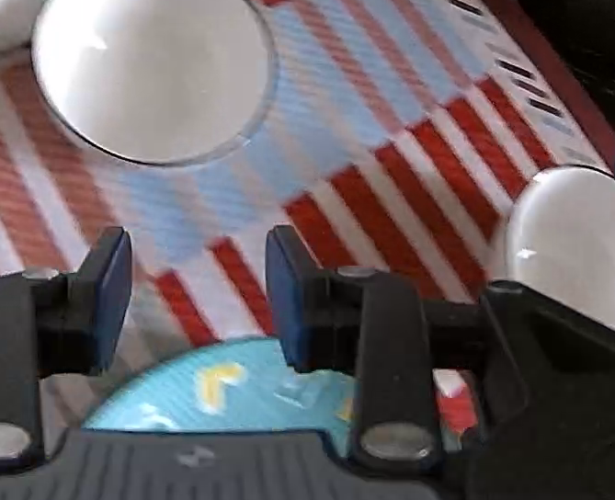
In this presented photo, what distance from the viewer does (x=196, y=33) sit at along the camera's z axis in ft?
1.137

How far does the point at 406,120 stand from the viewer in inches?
16.37

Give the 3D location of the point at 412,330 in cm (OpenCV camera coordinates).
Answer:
(1.4, 1.1, 9.1)

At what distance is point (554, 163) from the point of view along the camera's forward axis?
1.444 ft

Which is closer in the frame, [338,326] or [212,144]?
[338,326]

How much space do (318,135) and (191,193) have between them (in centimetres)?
8.3

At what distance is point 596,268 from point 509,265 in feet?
0.273

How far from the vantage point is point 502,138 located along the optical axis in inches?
17.06

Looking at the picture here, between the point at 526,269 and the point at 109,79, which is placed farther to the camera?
the point at 526,269

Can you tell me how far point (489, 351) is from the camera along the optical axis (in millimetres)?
95

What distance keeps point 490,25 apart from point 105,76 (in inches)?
10.87

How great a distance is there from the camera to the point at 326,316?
10.8 cm

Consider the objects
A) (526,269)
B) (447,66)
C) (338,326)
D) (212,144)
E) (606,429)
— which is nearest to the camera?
(606,429)

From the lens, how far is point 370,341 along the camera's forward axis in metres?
0.088

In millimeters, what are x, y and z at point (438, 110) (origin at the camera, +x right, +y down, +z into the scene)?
(84, -85, 425)

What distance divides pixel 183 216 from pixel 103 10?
11.5 cm

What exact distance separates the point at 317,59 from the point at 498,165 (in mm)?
134

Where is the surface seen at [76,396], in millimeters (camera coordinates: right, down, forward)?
(-107, 74, 316)

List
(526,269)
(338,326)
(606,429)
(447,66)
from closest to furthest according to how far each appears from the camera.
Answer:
(606,429) < (338,326) < (526,269) < (447,66)

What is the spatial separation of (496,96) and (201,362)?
0.269 m

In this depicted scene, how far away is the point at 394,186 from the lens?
0.400 m

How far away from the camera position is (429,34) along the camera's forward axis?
0.442 metres
